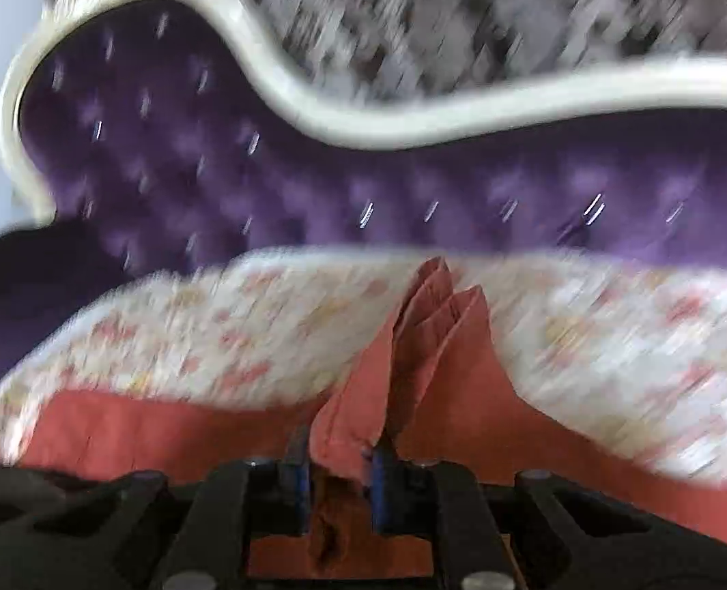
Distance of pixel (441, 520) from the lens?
approx. 73 mm
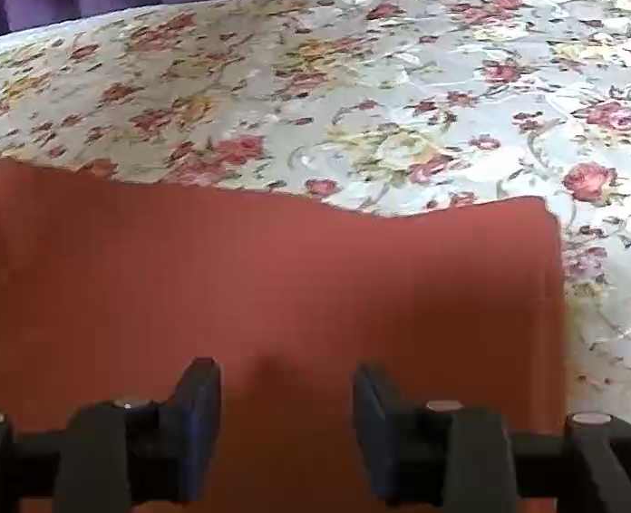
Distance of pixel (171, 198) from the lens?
approx. 284 mm
